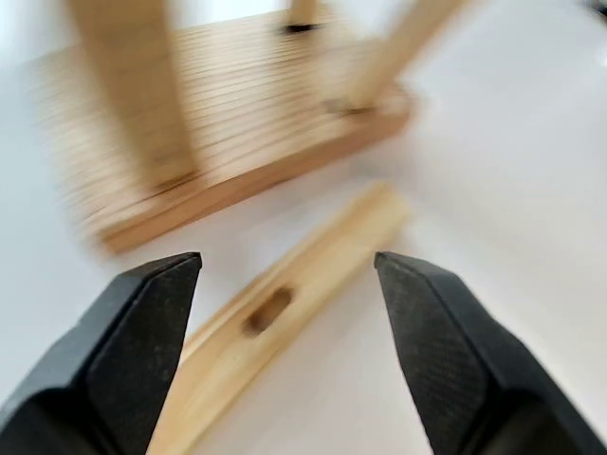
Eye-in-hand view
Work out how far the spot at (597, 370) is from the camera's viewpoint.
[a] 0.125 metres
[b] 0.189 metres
b
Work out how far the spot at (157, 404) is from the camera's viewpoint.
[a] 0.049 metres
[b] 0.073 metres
b
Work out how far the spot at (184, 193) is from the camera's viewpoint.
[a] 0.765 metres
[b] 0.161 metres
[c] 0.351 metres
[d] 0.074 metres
b
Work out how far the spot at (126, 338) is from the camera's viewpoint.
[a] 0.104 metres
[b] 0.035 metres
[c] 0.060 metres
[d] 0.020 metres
c
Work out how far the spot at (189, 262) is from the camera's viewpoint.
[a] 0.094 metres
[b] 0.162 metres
a
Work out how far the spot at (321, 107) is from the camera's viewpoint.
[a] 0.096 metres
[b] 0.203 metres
b
